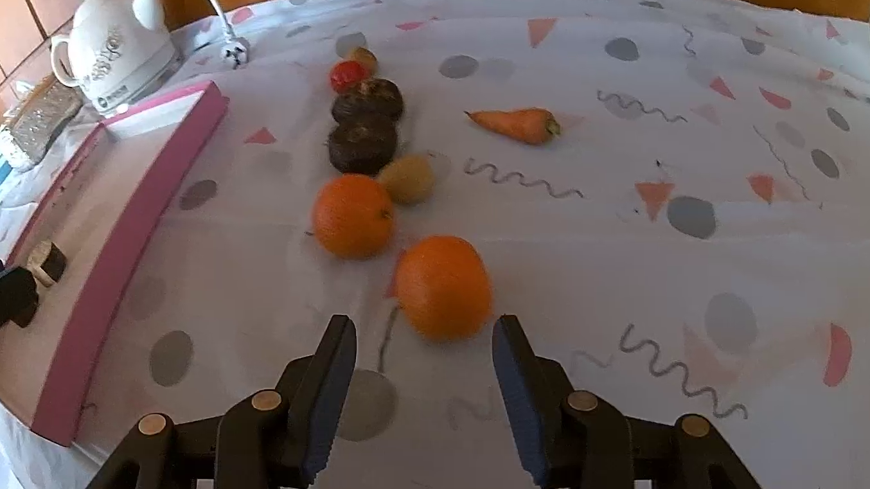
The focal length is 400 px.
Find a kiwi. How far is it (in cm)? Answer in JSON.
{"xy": [408, 179], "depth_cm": 19.9}
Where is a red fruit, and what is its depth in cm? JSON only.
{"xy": [347, 74], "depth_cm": 27.6}
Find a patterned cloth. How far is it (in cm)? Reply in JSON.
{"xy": [689, 221], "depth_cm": 17.1}
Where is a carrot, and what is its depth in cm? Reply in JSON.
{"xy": [516, 124], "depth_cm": 22.2}
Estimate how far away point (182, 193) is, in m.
0.242
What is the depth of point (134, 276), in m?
0.198
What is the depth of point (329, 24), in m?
0.394
